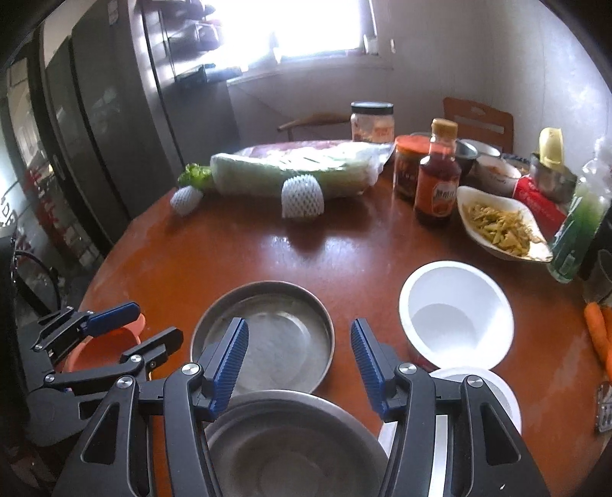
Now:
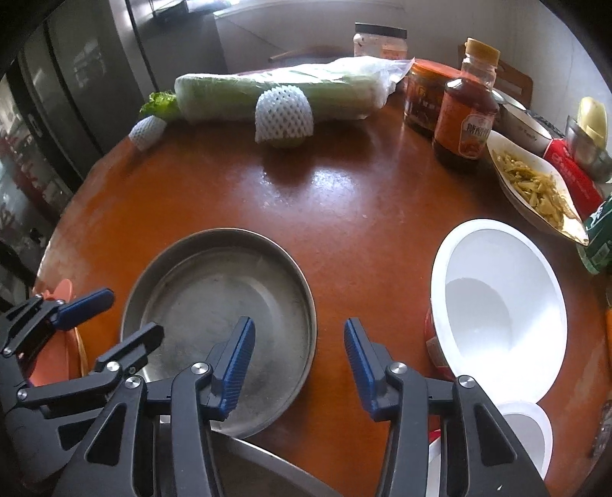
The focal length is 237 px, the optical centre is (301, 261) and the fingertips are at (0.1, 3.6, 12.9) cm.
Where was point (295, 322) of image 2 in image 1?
[320, 339]
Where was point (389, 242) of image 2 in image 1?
[380, 285]
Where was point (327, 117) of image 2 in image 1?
[334, 196]
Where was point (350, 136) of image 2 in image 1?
[351, 209]
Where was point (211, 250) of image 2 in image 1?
[257, 296]
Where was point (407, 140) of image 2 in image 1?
[395, 207]
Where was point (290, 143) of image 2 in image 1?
[308, 219]
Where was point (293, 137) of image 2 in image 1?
[310, 215]
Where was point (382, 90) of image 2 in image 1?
[373, 171]
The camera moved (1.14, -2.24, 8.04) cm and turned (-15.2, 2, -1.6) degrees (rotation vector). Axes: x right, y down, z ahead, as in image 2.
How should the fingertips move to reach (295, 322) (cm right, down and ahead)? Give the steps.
Same point in image 1: (320, 339)
Lens distortion: small
With the camera's turn undone = (320, 339) rotated by (15.2, -2, 1.6) degrees = (310, 274)
Disparity in y = 274 - 322 = -48 px
Pixels from centre = 274 - 261 = 13 px
Depth = (focal length * move down - pixels from centre * move ahead) / disparity = (237 * (-2.24) - 13 * 8.04) / (-48) = (-530.88 - 104.52) / (-48) = -635.4 / (-48) = 13.2 cm
Right of the camera = (x - centre x) * depth / focal length = (295 - 301) * 13.2 / 237 = -0.3 cm
Down from the camera = (y - centre y) * depth / focal length = (322 - 261) * 13.2 / 237 = 3.4 cm
From the fingertips = (right, down, depth) - fingertips = (-0.3, 3.4, 13.2) - (0.1, 3.6, 12.9) = (-0.4, -0.2, 0.3) cm
Between the fingers? yes
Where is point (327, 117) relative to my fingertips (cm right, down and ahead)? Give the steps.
Same point in image 1: (334, 196)
Lens distortion: too large to triangulate
Depth by eye ≈ 24.0 cm
Right of the camera ≈ 3.0 cm
Down from the camera ≈ -16.9 cm
From the fingertips = (right, down, depth) - fingertips = (3.0, -16.9, 24.0) - (0.1, 3.6, 12.9) = (2.9, -20.5, 11.1) cm
Between the fingers? no
